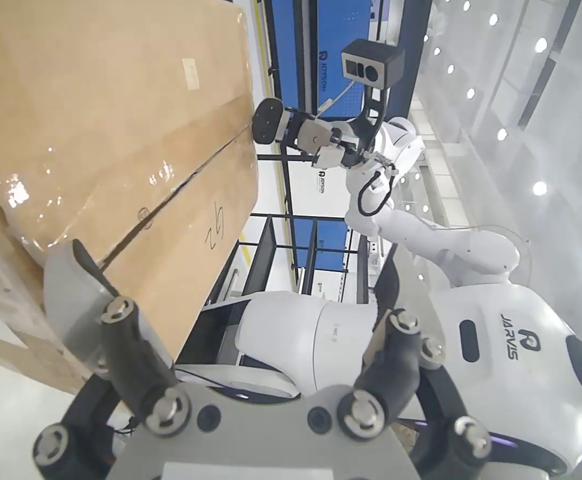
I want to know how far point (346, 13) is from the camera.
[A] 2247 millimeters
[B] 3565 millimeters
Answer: A
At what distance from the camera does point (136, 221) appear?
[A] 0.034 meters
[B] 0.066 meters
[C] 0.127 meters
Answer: C
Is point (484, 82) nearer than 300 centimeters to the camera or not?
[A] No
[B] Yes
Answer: A
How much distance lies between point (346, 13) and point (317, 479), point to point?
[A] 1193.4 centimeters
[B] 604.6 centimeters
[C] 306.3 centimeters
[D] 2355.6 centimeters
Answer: C
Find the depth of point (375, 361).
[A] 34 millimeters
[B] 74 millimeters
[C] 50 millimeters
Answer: B
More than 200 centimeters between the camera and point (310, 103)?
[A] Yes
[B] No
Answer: B
